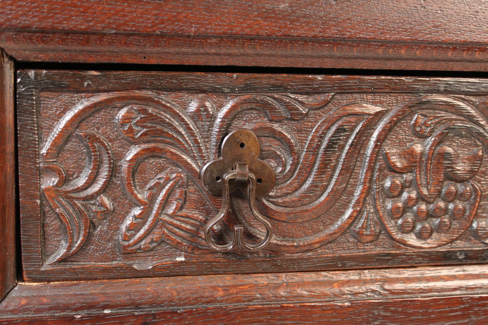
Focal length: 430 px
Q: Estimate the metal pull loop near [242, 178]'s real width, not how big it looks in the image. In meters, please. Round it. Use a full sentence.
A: For the metal pull loop near [242, 178], the width is 0.05 m.
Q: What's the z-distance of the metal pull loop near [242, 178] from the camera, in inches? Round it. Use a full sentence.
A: The depth of the metal pull loop near [242, 178] is 11 in.
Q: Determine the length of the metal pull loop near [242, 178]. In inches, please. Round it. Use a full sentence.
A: A ruler laid along the metal pull loop near [242, 178] would read about 3 in.
